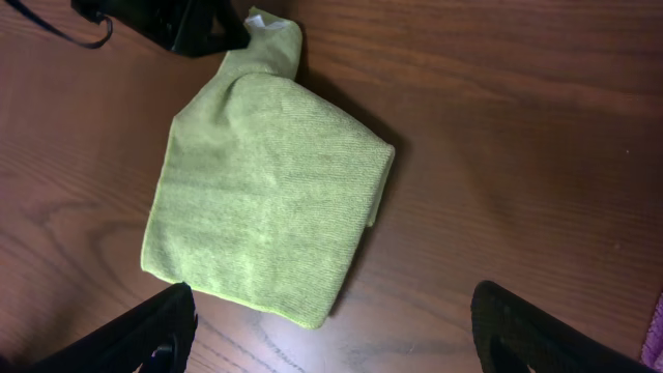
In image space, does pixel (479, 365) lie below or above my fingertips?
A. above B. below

B.

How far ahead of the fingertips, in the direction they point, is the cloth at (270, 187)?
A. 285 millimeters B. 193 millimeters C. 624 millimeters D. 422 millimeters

B.

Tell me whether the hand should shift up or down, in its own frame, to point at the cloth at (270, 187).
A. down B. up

A.

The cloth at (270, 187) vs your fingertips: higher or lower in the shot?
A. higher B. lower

A.

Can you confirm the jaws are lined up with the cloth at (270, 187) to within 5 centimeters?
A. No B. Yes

A.

